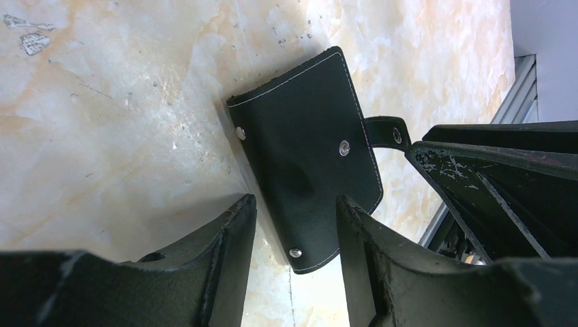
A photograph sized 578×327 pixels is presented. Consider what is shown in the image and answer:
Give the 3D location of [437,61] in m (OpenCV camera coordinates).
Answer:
(0.131, -0.093, 0.266)

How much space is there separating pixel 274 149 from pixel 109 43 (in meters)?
0.078

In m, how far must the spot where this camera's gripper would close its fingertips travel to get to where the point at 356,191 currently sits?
0.050

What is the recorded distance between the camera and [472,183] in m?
0.136

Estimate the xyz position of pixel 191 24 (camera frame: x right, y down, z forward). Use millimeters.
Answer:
(-44, -60, 125)

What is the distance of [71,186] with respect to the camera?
0.344 ft

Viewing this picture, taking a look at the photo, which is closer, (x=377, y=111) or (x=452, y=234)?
(x=377, y=111)

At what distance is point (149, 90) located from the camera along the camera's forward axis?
118 millimetres

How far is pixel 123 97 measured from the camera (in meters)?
0.112

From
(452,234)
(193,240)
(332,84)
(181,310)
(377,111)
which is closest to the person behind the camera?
(181,310)

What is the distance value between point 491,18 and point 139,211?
0.408 meters

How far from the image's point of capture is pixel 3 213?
0.094 meters

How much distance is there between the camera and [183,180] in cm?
13.1

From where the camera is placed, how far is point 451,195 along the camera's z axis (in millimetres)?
147

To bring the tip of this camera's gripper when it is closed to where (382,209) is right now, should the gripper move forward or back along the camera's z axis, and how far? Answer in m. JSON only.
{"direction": "forward", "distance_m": 0.086}

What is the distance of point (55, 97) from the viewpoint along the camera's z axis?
9.9cm

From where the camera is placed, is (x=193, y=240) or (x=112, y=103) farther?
(x=112, y=103)

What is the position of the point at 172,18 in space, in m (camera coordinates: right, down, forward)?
(-0.050, -0.060, 0.120)

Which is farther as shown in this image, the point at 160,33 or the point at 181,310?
the point at 160,33

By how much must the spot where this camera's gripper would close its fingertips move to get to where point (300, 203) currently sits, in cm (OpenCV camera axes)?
(0.4, 0.2, 0.6)

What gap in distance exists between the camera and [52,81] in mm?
98

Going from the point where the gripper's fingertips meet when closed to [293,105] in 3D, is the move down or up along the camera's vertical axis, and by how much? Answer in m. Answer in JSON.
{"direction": "up", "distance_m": 0.048}

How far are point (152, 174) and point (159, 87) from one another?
1.42 inches

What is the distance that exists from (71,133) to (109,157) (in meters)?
0.014

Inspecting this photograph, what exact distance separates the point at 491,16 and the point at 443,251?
0.275 meters

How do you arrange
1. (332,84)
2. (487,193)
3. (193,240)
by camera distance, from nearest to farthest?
(193,240) → (487,193) → (332,84)

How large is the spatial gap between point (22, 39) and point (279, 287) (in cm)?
16.0
